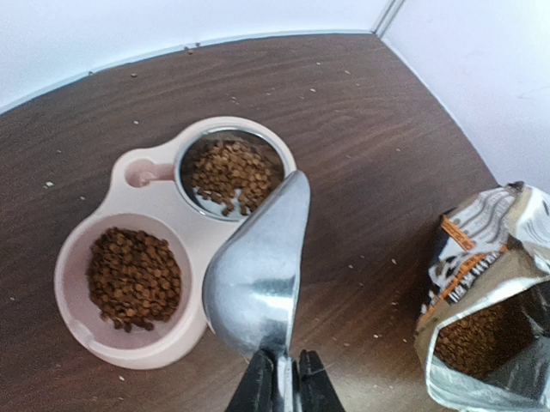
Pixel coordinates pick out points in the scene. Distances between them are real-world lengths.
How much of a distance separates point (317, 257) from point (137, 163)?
8.76 inches

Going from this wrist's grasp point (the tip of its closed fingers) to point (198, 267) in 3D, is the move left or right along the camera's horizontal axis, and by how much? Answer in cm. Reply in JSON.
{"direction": "left", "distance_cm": 7.3}

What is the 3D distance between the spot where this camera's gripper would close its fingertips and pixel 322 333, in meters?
0.220

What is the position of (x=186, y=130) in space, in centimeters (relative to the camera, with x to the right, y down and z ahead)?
(-10.3, -9.1, 29.3)

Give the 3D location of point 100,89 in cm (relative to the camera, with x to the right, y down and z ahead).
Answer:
(-27.1, -18.6, 34.4)

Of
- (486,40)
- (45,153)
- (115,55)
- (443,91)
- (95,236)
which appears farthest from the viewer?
(443,91)

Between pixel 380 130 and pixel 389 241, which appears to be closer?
pixel 389 241

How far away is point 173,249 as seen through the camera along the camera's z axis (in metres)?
0.264

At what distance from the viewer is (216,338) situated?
0.867 ft

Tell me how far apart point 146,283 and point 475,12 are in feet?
2.567

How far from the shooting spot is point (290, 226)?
0.323 ft

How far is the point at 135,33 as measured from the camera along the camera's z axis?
1.184 ft

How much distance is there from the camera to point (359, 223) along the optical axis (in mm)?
365

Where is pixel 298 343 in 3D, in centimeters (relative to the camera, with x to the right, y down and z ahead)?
(1.7, 13.6, 28.4)

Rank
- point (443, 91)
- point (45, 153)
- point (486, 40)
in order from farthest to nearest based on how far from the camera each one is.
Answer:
point (443, 91), point (486, 40), point (45, 153)

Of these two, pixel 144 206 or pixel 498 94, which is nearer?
pixel 144 206

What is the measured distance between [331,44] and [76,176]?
533 millimetres

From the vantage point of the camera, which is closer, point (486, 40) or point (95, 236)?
point (95, 236)

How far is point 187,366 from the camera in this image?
245 millimetres

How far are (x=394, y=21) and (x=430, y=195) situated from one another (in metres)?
0.521

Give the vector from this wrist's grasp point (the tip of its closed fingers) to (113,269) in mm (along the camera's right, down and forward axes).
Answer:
(-158, -3, 142)

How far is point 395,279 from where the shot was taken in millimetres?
346

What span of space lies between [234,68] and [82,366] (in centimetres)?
45.8

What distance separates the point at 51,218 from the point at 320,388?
336mm

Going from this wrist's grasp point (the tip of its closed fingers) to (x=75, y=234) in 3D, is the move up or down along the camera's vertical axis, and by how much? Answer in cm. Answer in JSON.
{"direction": "up", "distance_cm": 3.5}

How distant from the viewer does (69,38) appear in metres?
0.293

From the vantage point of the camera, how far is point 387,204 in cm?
39.1
